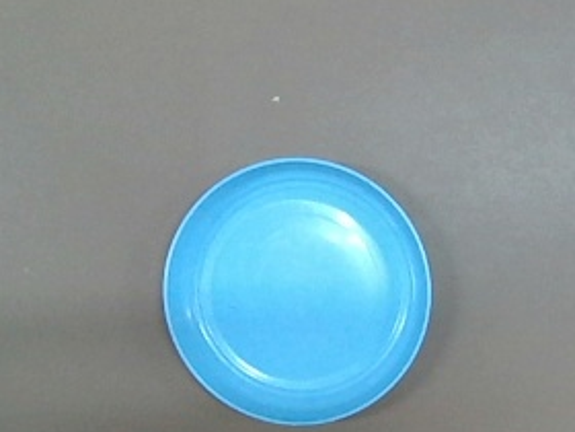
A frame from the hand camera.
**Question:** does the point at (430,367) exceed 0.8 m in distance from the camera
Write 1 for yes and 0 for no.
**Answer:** 0

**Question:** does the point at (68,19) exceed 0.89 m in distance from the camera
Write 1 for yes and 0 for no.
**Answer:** 0

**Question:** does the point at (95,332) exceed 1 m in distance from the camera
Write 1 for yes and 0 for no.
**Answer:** 0

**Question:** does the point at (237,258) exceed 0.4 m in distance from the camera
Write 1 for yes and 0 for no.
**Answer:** 1

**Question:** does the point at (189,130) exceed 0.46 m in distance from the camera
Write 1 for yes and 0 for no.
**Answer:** 1

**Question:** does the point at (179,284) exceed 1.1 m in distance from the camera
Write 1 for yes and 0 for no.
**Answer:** 0

